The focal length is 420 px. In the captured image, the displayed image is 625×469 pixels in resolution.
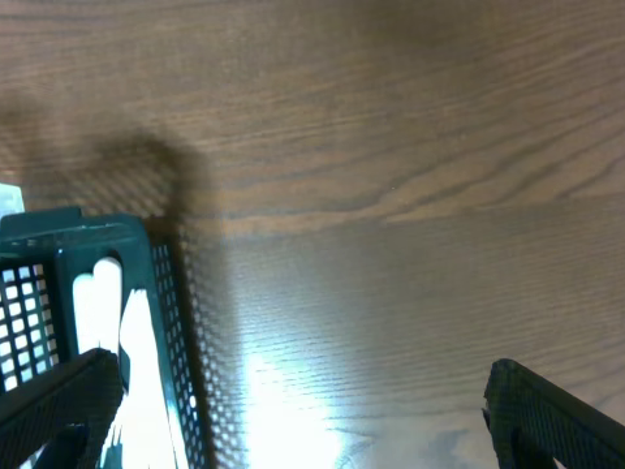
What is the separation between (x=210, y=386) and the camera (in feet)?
1.17

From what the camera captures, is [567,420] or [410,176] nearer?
[567,420]

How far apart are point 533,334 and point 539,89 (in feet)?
0.66

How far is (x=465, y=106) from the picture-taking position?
1.129 ft

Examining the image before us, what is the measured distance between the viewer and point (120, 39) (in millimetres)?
343

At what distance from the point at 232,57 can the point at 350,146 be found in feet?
0.40

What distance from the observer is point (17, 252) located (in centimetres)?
29.4

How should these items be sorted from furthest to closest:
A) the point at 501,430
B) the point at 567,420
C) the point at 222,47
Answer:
the point at 222,47, the point at 501,430, the point at 567,420

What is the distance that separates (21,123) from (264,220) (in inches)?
8.78

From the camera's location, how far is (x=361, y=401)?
35.8 cm

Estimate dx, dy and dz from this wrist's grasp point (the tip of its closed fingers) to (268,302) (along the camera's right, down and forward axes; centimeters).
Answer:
(-3.4, 2.3, 25.9)

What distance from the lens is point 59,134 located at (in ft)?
1.14

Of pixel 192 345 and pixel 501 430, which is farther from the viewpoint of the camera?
pixel 192 345

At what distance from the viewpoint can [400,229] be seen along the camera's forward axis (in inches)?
13.78

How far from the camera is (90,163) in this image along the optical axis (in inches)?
13.72

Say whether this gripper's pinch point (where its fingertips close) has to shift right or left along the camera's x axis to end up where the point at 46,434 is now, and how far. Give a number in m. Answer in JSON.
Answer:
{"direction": "left", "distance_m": 0.042}

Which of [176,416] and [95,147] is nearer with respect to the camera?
[176,416]

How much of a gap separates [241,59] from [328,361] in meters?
0.26

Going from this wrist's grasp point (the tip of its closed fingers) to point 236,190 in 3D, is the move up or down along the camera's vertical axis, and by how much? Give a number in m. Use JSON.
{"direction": "up", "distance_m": 0.071}

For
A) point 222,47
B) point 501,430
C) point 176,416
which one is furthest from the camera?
point 222,47

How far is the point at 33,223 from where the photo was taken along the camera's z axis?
26.1 centimetres

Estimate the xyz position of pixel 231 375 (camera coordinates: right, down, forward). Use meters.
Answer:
(-0.069, 0.120, 0.357)

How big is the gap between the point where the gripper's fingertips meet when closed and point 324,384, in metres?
0.28

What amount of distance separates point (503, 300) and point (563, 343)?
6.2 cm

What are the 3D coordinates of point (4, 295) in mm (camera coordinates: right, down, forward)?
(-220, 43, 292)

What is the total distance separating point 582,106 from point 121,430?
1.517ft

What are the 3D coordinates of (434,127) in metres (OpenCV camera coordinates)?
(0.098, -0.087, 0.345)
